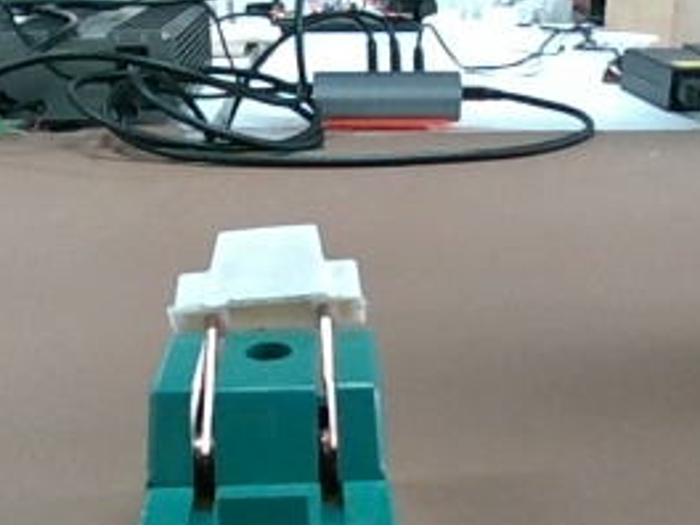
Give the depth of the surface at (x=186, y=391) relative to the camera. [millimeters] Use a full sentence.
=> Along the camera's viewing axis, the surface at (x=186, y=391) is 178 mm out.
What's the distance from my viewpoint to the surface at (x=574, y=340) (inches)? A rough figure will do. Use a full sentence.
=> Looking through the camera, the surface at (x=574, y=340) is about 13 in away.
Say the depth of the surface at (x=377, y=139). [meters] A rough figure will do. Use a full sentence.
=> Along the camera's viewing axis, the surface at (x=377, y=139) is 0.60 m out.
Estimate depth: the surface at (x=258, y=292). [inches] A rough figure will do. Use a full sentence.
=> In camera coordinates, the surface at (x=258, y=292) has a depth of 8 in.
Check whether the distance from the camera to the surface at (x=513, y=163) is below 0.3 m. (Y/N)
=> N
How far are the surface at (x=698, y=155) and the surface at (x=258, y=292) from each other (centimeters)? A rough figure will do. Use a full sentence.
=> Measured in 3D, the distance from the surface at (x=698, y=155) to the surface at (x=258, y=292) is 41 cm.
